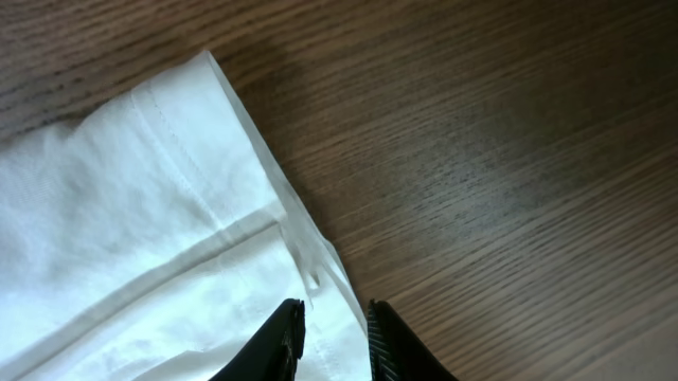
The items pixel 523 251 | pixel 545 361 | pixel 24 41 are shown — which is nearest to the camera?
pixel 24 41

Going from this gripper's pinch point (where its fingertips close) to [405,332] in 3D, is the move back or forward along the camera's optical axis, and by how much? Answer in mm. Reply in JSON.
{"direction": "back", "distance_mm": 24}

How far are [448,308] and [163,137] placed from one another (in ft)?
0.538

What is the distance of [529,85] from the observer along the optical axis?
0.518ft

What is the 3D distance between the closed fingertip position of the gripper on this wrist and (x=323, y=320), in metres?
0.078

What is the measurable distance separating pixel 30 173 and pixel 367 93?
125 millimetres

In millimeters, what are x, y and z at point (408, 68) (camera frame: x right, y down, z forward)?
(30, -50, 141)

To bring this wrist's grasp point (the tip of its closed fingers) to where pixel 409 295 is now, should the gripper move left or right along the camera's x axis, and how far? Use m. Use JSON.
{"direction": "right", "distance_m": 0.039}

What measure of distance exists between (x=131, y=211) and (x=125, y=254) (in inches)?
0.71

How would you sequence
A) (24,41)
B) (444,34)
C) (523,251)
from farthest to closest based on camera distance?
(523,251), (444,34), (24,41)

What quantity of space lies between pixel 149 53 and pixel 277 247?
8.3 centimetres

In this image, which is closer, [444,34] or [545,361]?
[444,34]

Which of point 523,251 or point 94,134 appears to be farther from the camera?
point 523,251

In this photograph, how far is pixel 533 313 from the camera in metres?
0.208

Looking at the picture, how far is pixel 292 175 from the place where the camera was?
0.143 metres

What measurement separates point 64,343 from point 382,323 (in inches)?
5.40

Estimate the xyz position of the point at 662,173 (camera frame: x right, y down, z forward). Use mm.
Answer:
(190, -9, 198)

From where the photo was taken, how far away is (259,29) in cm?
12.3

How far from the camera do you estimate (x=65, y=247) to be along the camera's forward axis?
0.123m

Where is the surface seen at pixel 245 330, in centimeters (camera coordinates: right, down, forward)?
(-3.9, 6.0, 14.6)

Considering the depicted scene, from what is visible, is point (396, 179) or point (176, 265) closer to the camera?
point (176, 265)

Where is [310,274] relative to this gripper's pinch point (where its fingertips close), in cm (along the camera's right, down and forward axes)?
(-1.1, 0.2, 5.5)

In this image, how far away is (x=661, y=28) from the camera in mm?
166

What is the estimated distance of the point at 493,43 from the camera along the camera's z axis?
5.79 inches

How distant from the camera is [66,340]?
0.446 feet

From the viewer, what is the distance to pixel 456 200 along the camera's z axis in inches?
6.60
